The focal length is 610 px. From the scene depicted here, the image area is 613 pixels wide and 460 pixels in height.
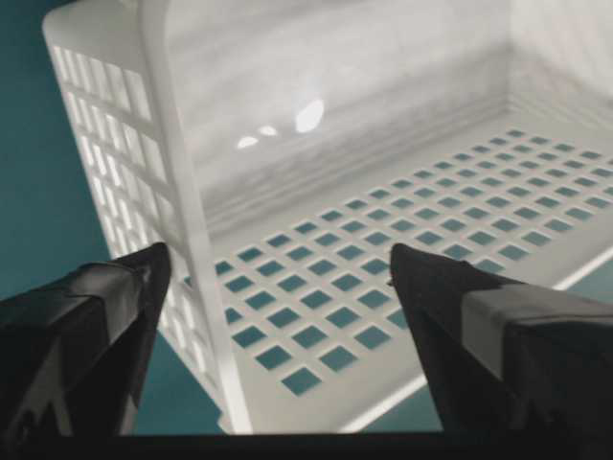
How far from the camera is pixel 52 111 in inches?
9.58

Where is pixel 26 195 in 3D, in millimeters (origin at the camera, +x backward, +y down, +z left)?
(-248, -12, 110)

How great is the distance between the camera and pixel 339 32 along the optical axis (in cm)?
27.6

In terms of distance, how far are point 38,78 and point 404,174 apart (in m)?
0.178

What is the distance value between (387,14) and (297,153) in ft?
0.259

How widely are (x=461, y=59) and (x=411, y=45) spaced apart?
0.039 metres

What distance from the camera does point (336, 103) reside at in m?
0.291

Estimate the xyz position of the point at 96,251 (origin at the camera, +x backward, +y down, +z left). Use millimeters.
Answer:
(-271, 11, 89)

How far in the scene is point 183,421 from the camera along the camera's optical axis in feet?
1.063

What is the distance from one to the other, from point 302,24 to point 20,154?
12.8cm

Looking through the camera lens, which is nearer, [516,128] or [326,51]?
[326,51]

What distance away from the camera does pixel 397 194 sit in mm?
301

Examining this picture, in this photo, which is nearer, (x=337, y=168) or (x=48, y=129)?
(x=48, y=129)

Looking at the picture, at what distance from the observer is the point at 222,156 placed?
26.6 cm

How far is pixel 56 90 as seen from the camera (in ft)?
0.790

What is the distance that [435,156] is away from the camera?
0.328 metres

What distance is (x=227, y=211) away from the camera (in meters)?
0.278

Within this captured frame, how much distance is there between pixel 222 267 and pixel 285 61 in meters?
0.095

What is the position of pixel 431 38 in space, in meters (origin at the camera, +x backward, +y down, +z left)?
(-0.311, -0.096, -0.070)

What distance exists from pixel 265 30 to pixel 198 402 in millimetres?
194
